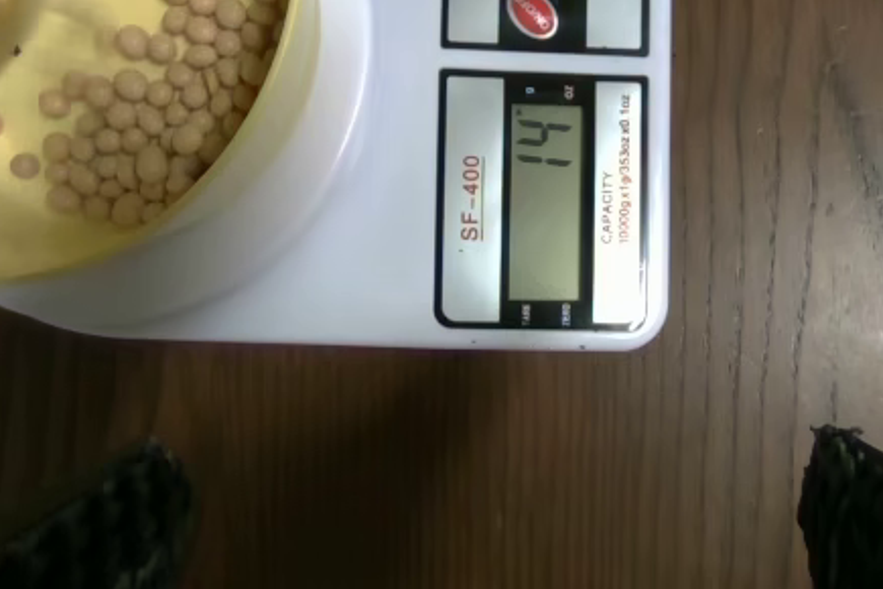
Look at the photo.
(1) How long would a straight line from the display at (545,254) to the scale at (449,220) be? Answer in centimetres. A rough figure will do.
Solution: 3
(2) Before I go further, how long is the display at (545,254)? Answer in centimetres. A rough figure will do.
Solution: 5
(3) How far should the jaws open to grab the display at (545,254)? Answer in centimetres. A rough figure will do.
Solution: 2
